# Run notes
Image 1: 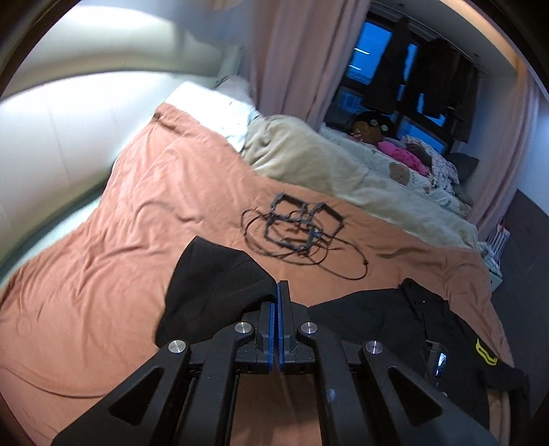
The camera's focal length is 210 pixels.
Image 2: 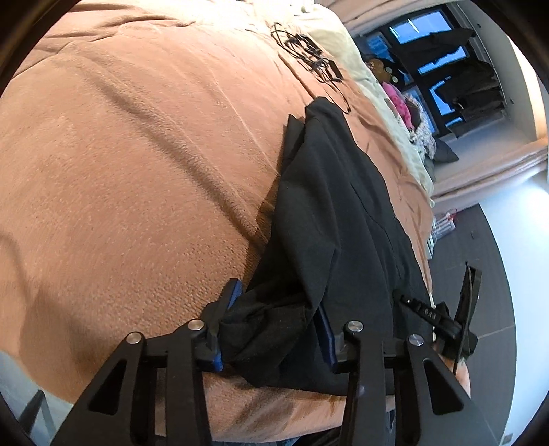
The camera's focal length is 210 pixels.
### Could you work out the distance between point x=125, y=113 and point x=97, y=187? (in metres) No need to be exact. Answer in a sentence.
My estimate is 0.05 m.

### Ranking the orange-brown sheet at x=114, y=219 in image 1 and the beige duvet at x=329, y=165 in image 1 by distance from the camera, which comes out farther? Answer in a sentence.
It would be the beige duvet.

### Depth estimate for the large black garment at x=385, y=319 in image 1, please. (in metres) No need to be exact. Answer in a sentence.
It's roughly 0.42 m from the lens.

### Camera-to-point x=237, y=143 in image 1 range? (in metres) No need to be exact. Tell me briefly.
0.74 m.

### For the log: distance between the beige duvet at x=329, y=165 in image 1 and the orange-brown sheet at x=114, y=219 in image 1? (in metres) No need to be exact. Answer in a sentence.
My estimate is 0.79 m.

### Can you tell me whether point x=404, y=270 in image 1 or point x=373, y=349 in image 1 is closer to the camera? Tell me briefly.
Looks like point x=373, y=349 in image 1.

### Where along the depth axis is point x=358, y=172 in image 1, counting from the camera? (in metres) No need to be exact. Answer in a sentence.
The camera is 0.88 m from point x=358, y=172 in image 1.

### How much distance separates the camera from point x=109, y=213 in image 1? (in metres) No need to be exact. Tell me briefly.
Around 0.42 m.

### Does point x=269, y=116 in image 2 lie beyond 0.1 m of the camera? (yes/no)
Yes

